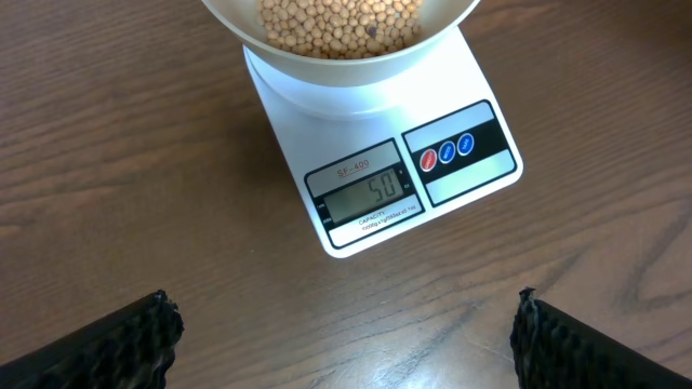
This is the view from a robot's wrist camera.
**Question:** What distance is the white scale @ (475, 185) from the camera at? Tell me briefly.
**Answer:** About 9.6 in from the camera.

**Question:** I'd like the distance from the camera to the spot at pixel (572, 162). Tell me briefly.
**Answer:** 10.4 in.

**Question:** I want to know how far the counter @ (108, 162) is from the grey display @ (372, 195). Tell me briefly.
**Answer:** Somewhere around 7.7 in.

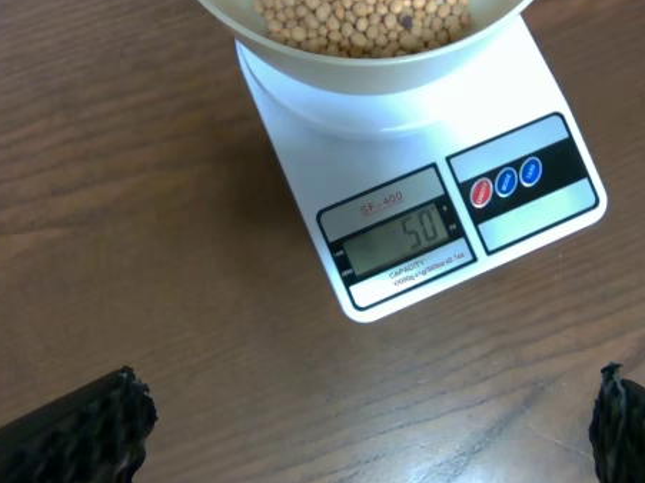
**Question:** What distance is the bowl @ (365, 47) from the camera at? Tell me briefly.
**Answer:** About 8.7 in from the camera.

**Question:** I'd like the distance from the camera to the spot at pixel (582, 175). Tell me briefly.
**Answer:** 9.1 in.

**Question:** I want to know how far the scale @ (418, 213) is from the spot at pixel (582, 175). Tell me briefly.
**Answer:** Somewhere around 3.5 in.

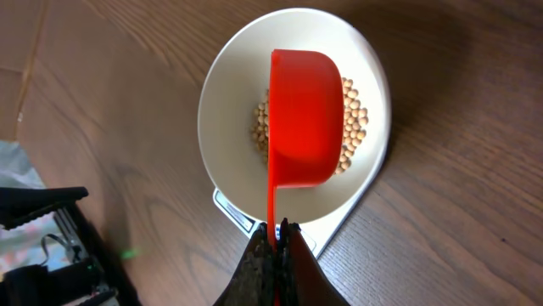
**Question:** What distance is the bowl @ (222, 98) from the camera at? Tell me briefly.
**Answer:** About 10.3 in from the camera.

**Question:** I'd like the distance from the camera to the scoop @ (305, 115). Tell me briefly.
**Answer:** 3.5 in.

**Question:** I want to know how far the spot at pixel (431, 36) is from the bowl @ (222, 98). Tell me briefly.
**Answer:** Somewhere around 7.8 in.

